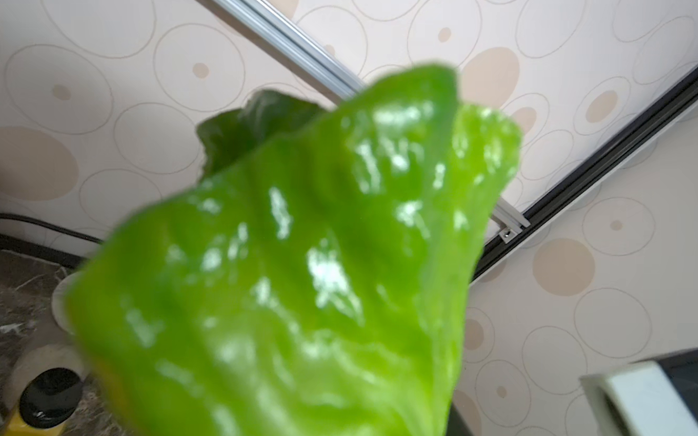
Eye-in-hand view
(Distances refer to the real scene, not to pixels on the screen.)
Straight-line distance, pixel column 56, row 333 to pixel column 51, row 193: 246 mm.
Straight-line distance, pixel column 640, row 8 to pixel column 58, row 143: 822 mm.
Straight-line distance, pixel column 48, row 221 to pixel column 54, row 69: 219 mm.
